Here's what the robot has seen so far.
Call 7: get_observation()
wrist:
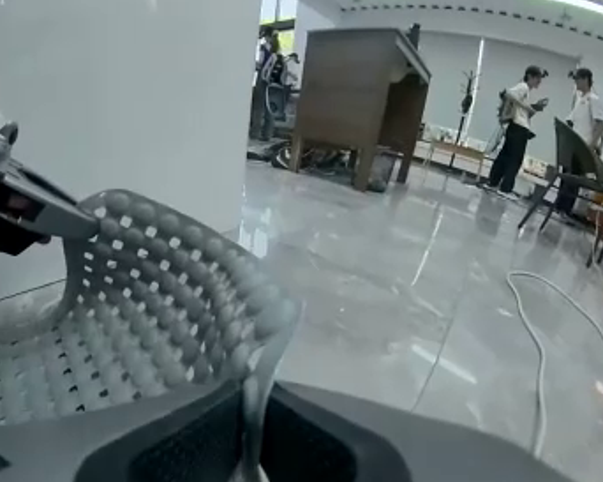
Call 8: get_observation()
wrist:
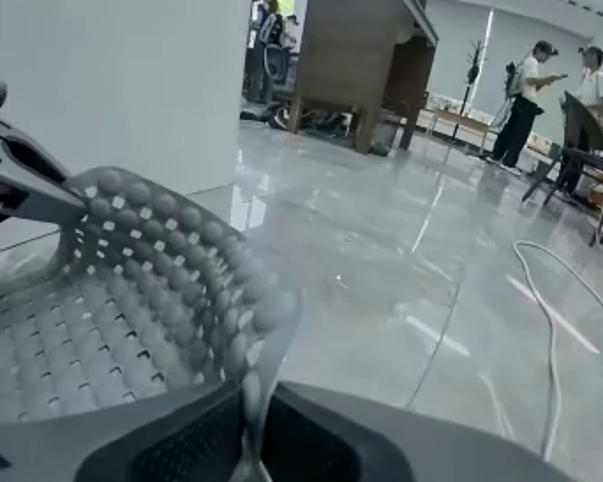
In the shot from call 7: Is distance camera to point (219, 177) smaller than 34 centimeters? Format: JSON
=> {"value": false}
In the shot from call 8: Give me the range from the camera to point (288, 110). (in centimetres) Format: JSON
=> {"value_cm": 147.5}
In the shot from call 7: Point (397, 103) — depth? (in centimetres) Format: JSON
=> {"value_cm": 162.8}
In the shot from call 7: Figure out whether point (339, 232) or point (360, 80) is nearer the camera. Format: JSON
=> {"value": "point (339, 232)"}
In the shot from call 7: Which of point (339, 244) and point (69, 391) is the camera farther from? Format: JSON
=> {"value": "point (339, 244)"}
